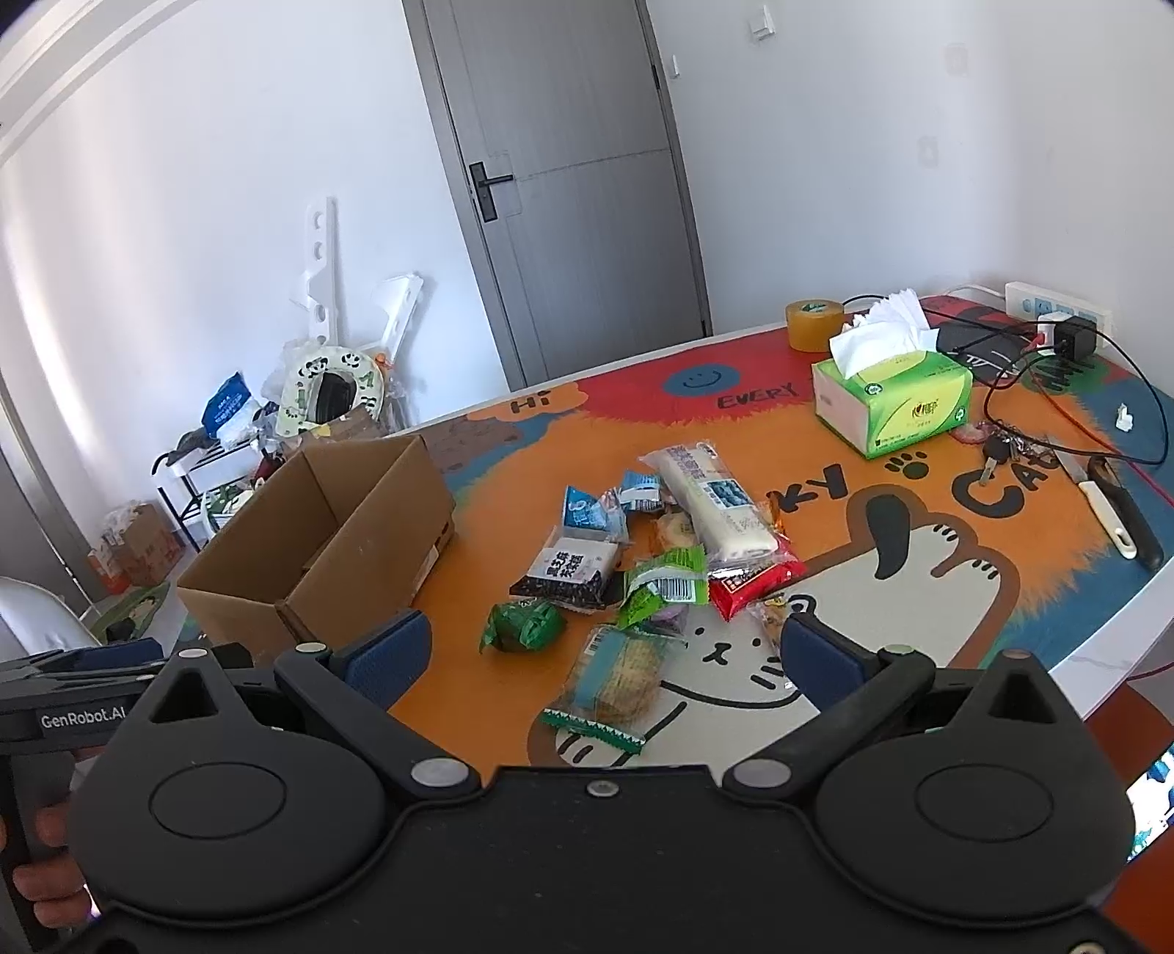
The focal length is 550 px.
(1) From the biscuit pack at (x=617, y=679), in which camera directions and by how much does the long white roll at (x=716, y=503) lie? Left/right, up/down, forward/back please. Measure in m. Count right and down and forward as positive.
Solution: 0.066, -0.096, 0.062
(2) If the power strip stays put, which way does the long white roll at (x=716, y=503) go to reach it, right or left?
Solution: right
(3) Measured from the camera, is the long white roll at (x=716, y=503) farther or closer than the tape roll at (x=815, y=323)?
Solution: closer
(4) If the robot picked up the power strip, which horizontal direction would it need to carry it to reach the tape roll at (x=815, y=323)?
Solution: left
(5) To get the green packet over to the power strip, would it have to go right or left in the image?
Solution: right
(6) quick depth q: does the green tissue box at (x=892, y=404) need to go farther from the cam or closer to the cam to get to the tape roll at (x=815, y=323)?
Solution: farther
